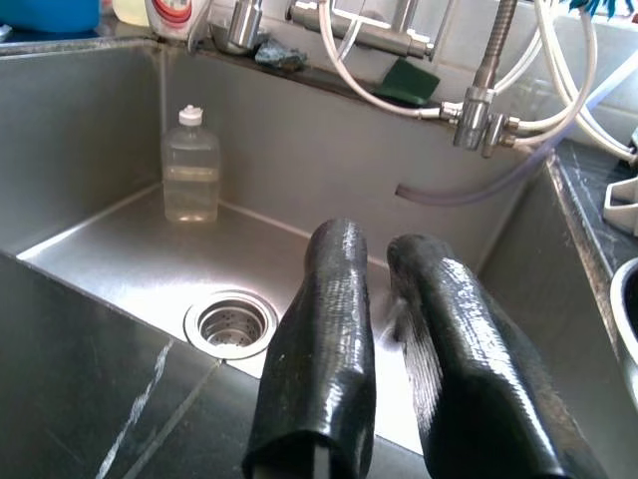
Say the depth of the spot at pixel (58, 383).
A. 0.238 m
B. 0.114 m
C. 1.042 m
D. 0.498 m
B.
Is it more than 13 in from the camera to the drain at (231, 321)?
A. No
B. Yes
B.
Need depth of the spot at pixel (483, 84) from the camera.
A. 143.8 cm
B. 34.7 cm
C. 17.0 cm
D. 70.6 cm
B.
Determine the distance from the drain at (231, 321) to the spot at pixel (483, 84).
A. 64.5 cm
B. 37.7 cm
B.
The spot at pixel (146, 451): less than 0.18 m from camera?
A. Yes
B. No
A.
